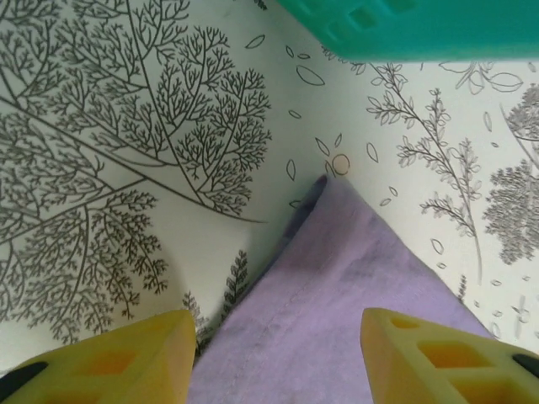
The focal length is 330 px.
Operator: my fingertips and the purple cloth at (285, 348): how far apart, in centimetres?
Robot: That's about 2.8 centimetres.
